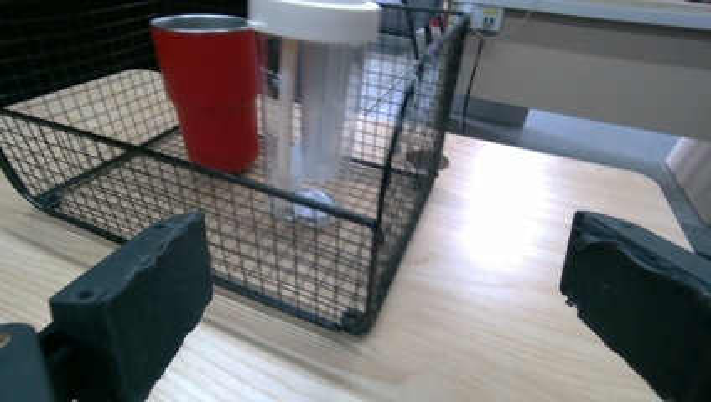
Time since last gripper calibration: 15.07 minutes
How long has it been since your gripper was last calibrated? 15.07 minutes
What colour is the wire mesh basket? The wire mesh basket is black.
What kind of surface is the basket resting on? It is resting on a light wood-look tabletop.
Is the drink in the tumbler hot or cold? I can't tell the temperature of anything inside it from a photo.
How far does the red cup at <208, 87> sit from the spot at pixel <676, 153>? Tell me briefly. Looks like 232cm.
